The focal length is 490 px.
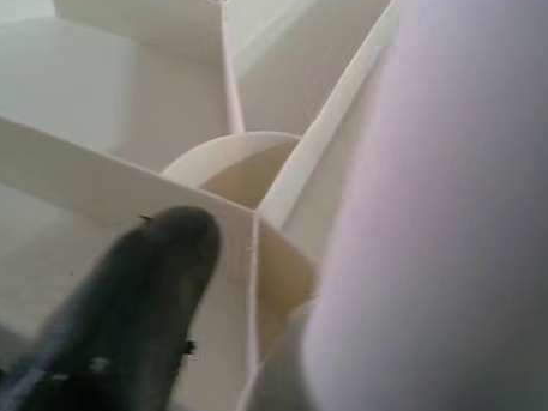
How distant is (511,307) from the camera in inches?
2.32

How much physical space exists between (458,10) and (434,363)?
0.054 m

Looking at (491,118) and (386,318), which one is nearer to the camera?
(491,118)

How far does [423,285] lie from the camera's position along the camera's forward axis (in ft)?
0.218

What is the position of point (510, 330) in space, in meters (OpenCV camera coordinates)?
(0.031, 0.016, 0.062)

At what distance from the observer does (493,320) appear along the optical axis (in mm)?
64

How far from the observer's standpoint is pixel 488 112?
5.6cm

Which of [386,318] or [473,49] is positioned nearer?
[473,49]

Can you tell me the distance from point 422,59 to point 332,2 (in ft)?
0.730

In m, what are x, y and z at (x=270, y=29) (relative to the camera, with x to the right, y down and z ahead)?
(-0.002, -0.085, 0.228)

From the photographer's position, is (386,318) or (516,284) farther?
(386,318)

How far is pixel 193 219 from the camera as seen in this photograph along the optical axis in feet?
0.293

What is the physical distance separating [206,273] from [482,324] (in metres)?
0.046

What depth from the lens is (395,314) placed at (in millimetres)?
76

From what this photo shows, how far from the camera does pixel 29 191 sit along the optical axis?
13.2 cm

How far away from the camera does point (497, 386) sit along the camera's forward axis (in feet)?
0.251

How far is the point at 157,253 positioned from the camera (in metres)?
0.074

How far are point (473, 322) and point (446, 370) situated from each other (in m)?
0.011

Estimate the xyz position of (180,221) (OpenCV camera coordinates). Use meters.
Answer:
(-0.016, 0.003, 0.086)
